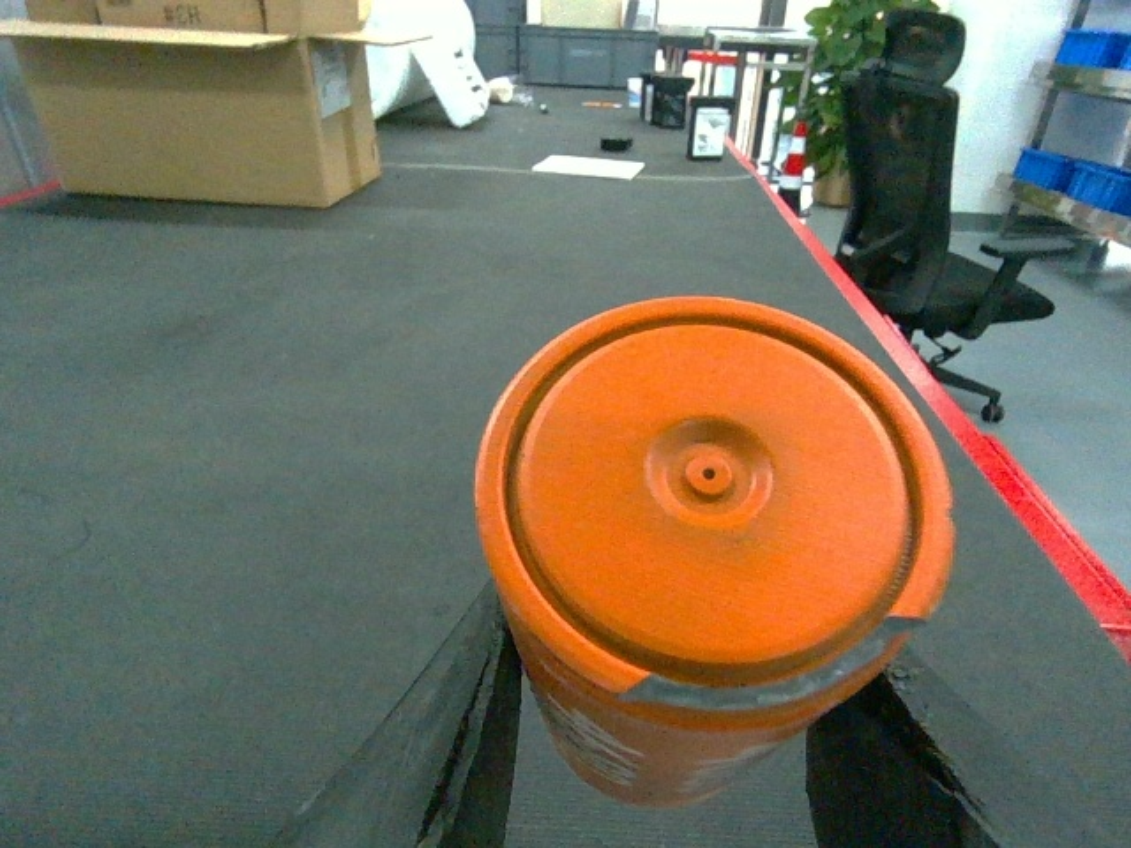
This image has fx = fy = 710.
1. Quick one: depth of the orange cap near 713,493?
6.5 centimetres.
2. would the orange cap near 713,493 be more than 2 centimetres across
Yes.
